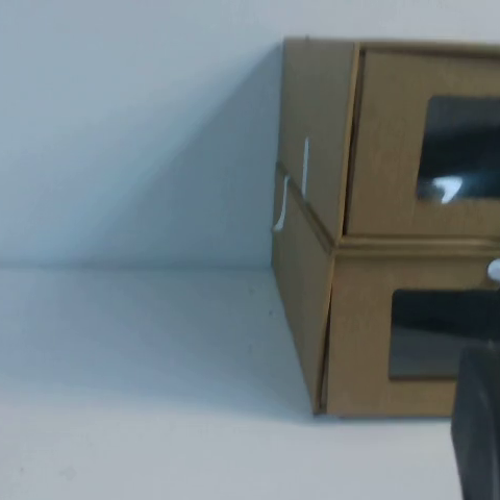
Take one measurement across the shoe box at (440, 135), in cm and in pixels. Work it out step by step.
Physical span ≈ 12.4 cm
Edges: (440, 46), (440, 236)
Span in pixels = 236 - 46 = 190 px
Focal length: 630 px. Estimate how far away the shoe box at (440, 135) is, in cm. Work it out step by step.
Distance from the camera = focal length × physical span / span in pixels = 630 × 12.4 / 190 = 41.1 cm
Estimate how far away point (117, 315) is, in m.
0.625
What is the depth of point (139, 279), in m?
0.714
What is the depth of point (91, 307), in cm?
63.8
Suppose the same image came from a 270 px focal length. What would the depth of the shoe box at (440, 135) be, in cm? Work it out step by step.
Distance from the camera = focal length × physical span / span in pixels = 270 × 12.4 / 190 = 17.6 cm
